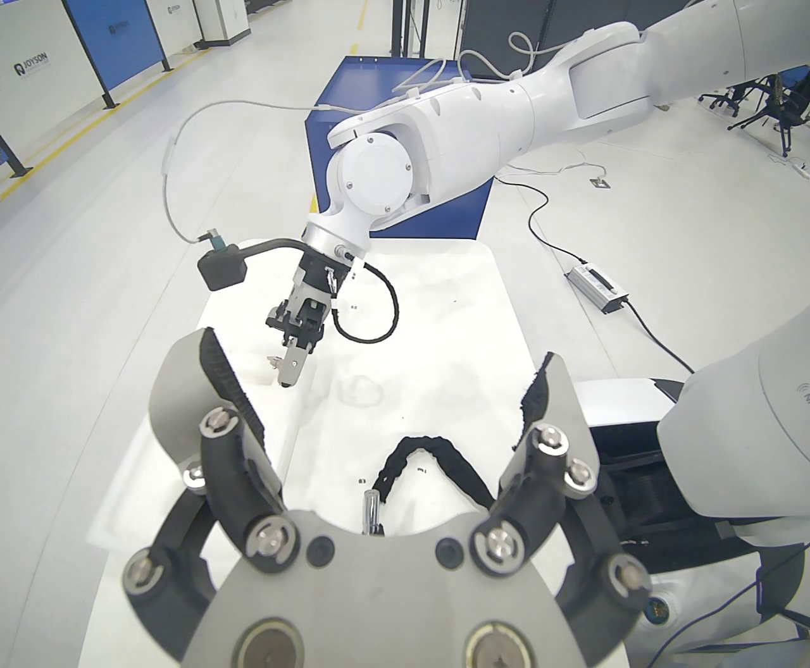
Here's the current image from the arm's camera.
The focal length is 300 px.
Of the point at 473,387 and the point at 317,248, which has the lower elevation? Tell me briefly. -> It's the point at 473,387.
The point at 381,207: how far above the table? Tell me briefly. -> Its height is 27.0 centimeters.
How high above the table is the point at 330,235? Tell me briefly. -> Its height is 24.4 centimeters.
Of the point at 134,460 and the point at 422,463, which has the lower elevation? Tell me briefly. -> It's the point at 422,463.
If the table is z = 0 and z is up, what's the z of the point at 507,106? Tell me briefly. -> It's 34.6 centimeters up.
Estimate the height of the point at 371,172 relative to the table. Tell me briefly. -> Its height is 29.9 centimeters.
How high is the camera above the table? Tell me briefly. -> The camera is at 43.1 centimeters.
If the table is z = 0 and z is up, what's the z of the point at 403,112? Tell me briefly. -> It's 34.1 centimeters up.
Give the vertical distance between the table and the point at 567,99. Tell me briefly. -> Its height is 35.2 centimeters.
